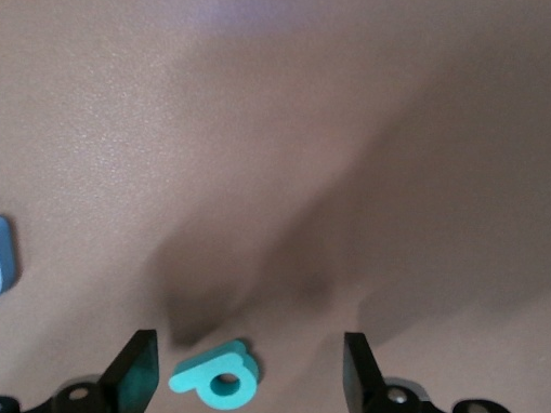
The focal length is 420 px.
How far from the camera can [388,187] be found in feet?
0.483

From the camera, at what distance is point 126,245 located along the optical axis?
155 mm

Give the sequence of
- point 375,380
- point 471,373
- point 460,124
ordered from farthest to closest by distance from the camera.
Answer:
point 471,373 → point 460,124 → point 375,380

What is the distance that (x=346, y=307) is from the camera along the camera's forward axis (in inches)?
6.33

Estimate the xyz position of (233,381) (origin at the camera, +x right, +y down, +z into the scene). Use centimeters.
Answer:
(-1.7, 7.0, 17.0)

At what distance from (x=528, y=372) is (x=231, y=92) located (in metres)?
0.160

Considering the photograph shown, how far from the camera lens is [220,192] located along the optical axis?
14.9 centimetres

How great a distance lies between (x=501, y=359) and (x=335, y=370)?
67 millimetres

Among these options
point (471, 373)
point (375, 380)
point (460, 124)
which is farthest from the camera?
point (471, 373)

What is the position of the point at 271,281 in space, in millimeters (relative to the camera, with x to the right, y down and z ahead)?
(-2, 28, 158)

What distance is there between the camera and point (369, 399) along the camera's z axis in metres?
0.116

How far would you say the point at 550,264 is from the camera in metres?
0.154

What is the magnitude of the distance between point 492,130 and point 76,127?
14.2 centimetres

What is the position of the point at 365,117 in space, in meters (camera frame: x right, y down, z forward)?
(0.030, -0.030, 0.140)

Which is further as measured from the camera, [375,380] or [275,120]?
[275,120]

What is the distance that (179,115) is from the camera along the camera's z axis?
0.463 ft

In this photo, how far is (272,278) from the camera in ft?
0.517

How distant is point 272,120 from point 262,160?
0.014m

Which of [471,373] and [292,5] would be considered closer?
[292,5]

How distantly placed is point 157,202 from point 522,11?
0.137 meters

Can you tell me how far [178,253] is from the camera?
15.5 cm

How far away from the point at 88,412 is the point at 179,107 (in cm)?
9.3

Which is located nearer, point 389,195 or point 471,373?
point 389,195
